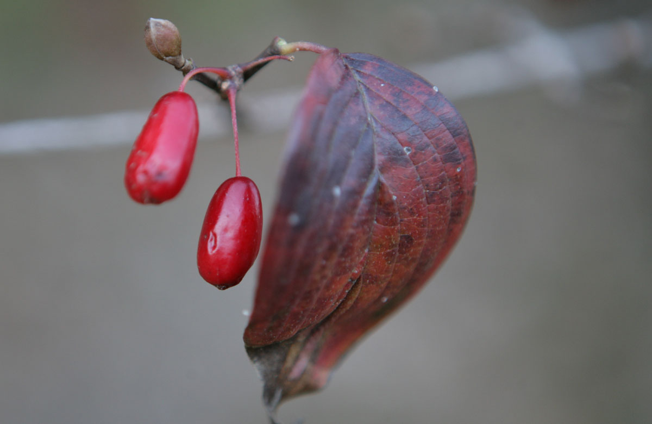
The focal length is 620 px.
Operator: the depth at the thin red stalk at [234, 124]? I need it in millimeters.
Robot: roughly 86mm
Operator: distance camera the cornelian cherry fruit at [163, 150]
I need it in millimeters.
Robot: roughly 74mm
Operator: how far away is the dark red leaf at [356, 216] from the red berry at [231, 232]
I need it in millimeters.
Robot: roughly 17mm
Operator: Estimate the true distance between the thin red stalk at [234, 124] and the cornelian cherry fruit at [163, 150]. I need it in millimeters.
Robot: roughly 14mm
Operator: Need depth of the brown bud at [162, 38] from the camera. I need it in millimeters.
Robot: roughly 84mm
